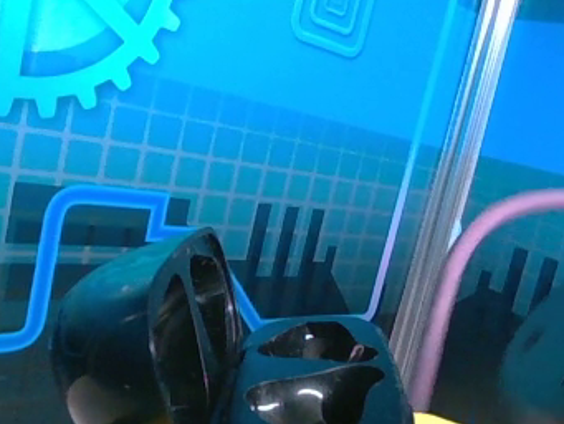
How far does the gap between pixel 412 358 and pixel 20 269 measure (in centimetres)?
57.5

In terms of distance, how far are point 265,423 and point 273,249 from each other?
2.229ft

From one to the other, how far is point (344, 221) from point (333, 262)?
0.055m

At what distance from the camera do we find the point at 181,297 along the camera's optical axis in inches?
3.19

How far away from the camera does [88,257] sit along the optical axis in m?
0.599

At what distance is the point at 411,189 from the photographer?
0.885 metres

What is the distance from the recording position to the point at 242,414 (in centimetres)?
7.2

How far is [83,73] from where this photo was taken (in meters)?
0.554

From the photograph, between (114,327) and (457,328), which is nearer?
(114,327)

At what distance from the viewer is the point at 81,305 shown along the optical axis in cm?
7.4

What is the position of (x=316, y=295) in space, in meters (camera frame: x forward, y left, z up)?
(0.816, -0.045, -0.106)

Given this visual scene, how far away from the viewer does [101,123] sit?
576 mm

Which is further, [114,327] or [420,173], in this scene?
[420,173]

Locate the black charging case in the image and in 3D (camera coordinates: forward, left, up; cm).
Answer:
(316, 398), at (7.7, -0.4, -2.2)

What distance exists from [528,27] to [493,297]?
367mm

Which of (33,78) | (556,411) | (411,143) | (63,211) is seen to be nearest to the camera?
(556,411)

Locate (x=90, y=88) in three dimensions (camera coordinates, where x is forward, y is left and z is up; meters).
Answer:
(0.562, 0.164, 0.106)

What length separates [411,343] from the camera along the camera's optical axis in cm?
92.6
